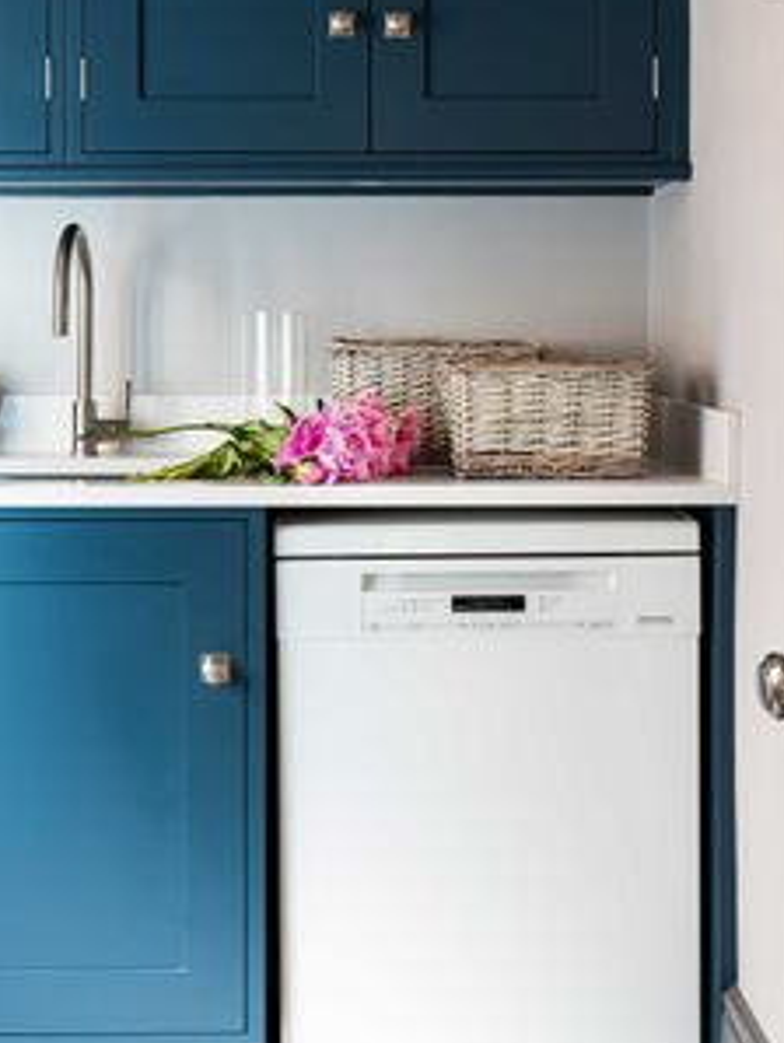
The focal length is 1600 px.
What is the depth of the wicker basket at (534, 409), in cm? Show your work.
Edge pixels: (443, 413), (653, 413)
True size ≈ 31.7 cm
Size in the image = 653 − 443 = 210 px
Depth = focal length × true size ÷ size in the image = 1600 × 31.7 ÷ 210 = 241.5 cm
